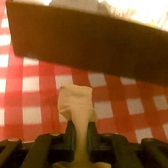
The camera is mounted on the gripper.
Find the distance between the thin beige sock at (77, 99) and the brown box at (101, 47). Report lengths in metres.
0.139

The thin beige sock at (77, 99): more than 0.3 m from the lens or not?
No

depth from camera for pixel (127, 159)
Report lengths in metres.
0.075

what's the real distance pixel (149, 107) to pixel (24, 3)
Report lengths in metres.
0.251

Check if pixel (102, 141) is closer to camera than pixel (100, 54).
Yes

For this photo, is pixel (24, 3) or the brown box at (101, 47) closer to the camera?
pixel (24, 3)

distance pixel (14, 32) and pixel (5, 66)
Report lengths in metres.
0.067

